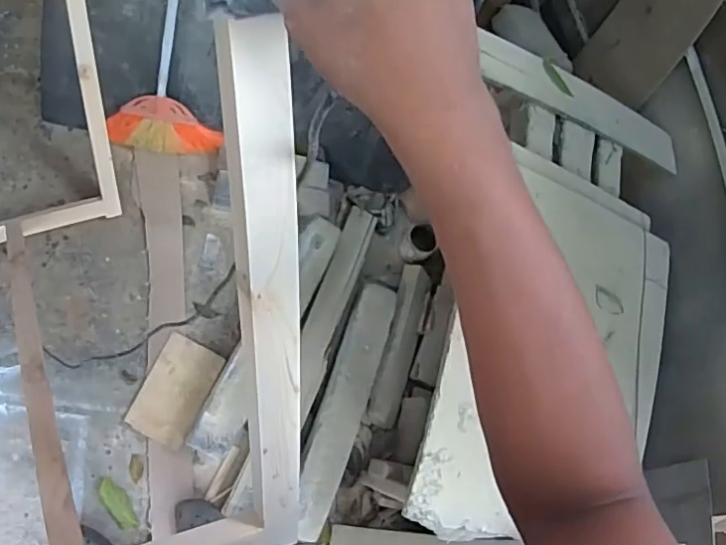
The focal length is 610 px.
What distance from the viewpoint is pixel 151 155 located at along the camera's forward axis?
157.4 cm

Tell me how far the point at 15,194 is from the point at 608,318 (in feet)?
4.893

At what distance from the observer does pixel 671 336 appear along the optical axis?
132.5cm

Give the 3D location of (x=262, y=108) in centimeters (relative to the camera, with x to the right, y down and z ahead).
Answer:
(-7.0, -12.1, 43.5)

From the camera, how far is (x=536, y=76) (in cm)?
127.5

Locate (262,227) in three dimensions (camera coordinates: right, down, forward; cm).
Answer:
(-7.8, -3.6, 47.7)

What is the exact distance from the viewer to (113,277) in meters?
1.460

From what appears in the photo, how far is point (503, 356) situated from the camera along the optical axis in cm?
30.4

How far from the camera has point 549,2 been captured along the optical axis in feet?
6.509

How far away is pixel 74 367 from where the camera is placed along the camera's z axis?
1310mm

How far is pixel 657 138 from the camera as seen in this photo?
1.467 m

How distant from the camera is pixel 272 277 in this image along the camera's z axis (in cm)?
50.5

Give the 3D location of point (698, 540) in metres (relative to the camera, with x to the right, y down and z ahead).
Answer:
(0.849, 0.591, 1.205)
